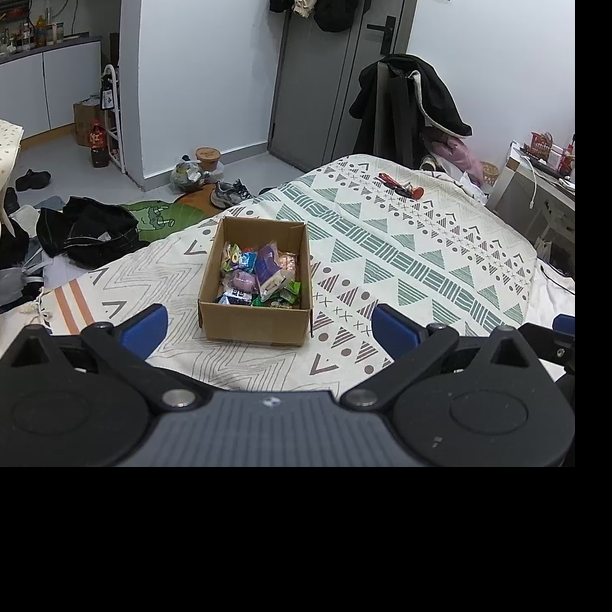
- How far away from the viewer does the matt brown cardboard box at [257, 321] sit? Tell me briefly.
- Around 41.0 cm.
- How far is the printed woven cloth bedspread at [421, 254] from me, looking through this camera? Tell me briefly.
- Somewhere near 67.7 cm.
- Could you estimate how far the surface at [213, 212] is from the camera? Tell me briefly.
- Estimated at 143.0 cm.
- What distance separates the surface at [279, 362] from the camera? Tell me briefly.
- About 42.6 cm.
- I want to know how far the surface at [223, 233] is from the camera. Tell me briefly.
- Depth: 55.5 cm.
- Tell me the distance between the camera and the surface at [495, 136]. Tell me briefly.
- Around 110.5 cm.
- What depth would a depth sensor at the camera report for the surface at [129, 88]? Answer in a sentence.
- The camera is 123.3 cm from the surface at [129, 88].
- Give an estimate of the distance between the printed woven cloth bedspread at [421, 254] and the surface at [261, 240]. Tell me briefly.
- Straight line: 37.3 cm.
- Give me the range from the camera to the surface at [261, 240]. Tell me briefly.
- 57.4 cm, roughly.
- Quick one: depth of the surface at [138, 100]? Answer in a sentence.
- It's 122.5 cm away.
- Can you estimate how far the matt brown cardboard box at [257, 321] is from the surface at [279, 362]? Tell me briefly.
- About 7.6 cm apart.
